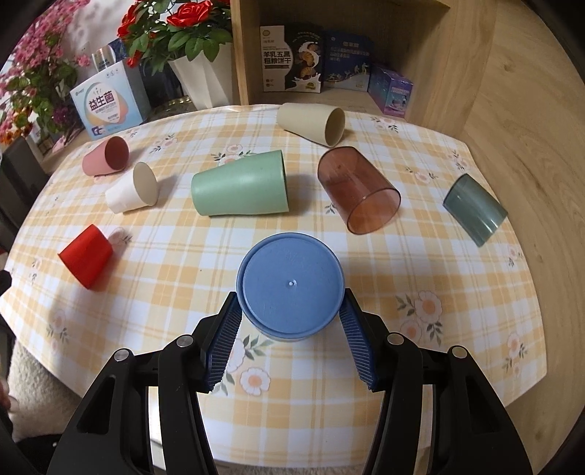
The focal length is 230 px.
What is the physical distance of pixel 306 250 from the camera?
10.6 cm

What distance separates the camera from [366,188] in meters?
0.20

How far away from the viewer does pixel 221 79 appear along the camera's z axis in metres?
0.38

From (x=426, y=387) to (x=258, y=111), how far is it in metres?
0.52

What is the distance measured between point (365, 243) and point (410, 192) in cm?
13.1

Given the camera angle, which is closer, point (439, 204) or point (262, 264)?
point (262, 264)

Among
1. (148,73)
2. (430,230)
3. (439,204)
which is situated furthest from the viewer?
(148,73)

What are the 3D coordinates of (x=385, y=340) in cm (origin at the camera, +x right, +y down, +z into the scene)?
(3.6, 3.6, 7.3)

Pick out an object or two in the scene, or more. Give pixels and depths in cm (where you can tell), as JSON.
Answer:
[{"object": "brown clear cup", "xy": [357, 190]}, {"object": "green cup", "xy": [240, 188], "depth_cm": 22.3}, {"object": "blue cup", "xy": [290, 289], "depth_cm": 9.8}]

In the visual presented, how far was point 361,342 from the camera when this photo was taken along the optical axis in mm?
80

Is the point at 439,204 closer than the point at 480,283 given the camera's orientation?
No

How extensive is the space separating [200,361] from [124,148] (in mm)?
455

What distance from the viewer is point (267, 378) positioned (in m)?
0.17

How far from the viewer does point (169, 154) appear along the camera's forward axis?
1.150ft

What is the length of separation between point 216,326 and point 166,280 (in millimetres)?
170

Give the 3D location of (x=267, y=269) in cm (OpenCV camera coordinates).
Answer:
(-1.0, 1.2, 10.2)

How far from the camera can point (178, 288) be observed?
21.4cm

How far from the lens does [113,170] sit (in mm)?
311
